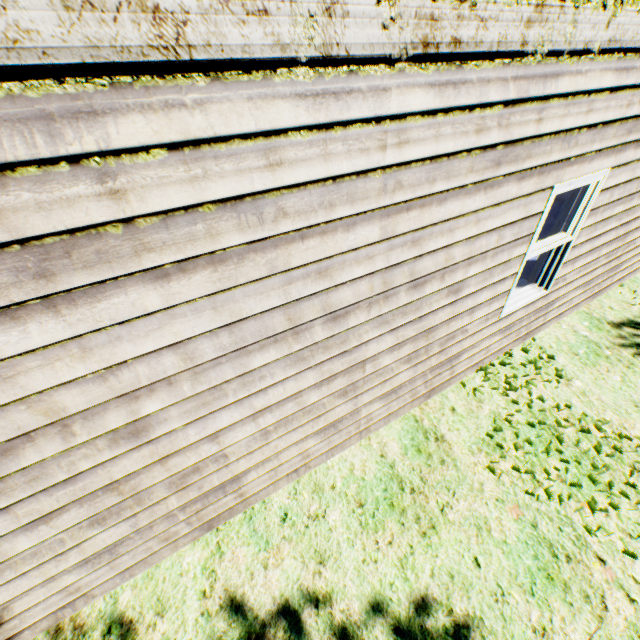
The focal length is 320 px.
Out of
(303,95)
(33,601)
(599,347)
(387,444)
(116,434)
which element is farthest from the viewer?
(599,347)

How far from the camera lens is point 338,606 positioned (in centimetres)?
267

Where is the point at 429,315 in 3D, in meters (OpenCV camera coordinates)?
(1.06, -0.04, 3.10)

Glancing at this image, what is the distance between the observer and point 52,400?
5.29 ft

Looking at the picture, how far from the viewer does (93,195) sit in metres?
1.26

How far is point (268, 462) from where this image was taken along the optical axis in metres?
3.00

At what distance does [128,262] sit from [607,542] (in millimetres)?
4499

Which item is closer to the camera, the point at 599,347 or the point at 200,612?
the point at 200,612

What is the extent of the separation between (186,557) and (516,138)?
4496 millimetres

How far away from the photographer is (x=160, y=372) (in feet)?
6.09

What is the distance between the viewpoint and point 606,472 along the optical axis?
3463 mm

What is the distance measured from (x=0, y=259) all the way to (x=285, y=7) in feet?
4.82

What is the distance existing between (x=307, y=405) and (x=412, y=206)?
5.97 feet

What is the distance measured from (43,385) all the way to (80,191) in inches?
38.0

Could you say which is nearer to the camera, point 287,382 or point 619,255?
point 287,382

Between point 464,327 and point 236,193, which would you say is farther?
point 464,327

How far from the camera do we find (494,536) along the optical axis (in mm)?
3031

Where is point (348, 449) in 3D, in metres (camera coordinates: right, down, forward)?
(0.33, 1.52, 3.74)

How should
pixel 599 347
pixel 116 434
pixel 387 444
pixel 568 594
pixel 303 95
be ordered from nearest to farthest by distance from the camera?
pixel 303 95
pixel 116 434
pixel 568 594
pixel 387 444
pixel 599 347

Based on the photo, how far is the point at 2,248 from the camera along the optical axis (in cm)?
120

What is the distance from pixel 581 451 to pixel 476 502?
1.49m

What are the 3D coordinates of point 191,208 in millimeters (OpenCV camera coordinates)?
(-590, -512, 1470)

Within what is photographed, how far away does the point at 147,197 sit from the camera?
53.4 inches
